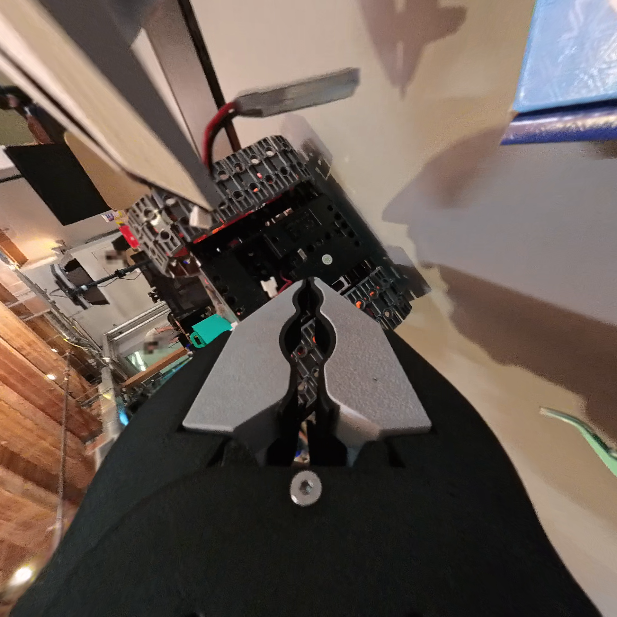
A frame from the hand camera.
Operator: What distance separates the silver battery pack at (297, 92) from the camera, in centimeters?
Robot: 8.3 cm
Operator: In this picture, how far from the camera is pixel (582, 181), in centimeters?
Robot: 10.1 cm
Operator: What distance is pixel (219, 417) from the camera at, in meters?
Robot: 0.066 m
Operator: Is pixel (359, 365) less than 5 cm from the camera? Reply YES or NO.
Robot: NO
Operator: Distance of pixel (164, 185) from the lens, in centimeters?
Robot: 7.6 cm
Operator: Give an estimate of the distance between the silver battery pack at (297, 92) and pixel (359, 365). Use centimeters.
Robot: 8.9 cm
